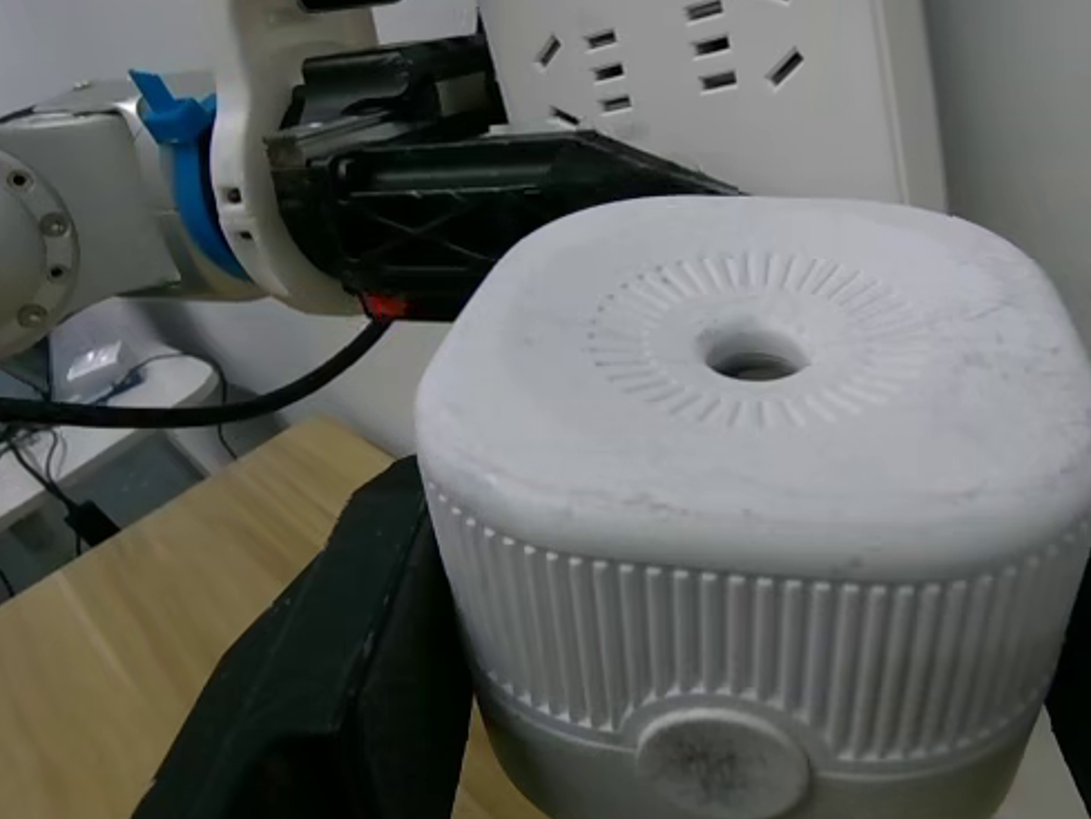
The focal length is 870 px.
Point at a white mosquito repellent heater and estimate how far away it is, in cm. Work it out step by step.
Pixel: (757, 431)
Opposite edges: (422, 479), (1083, 573)
Span in the image = √((1083 - 422)² + (573 - 479)²) = 668 px
True span ≈ 5.1 cm
Depth = focal length × true span / span in the image = 870 × 5.1 / 668 = 6.6 cm
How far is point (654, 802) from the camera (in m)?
0.07
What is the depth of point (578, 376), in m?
0.07
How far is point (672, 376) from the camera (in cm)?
7.3
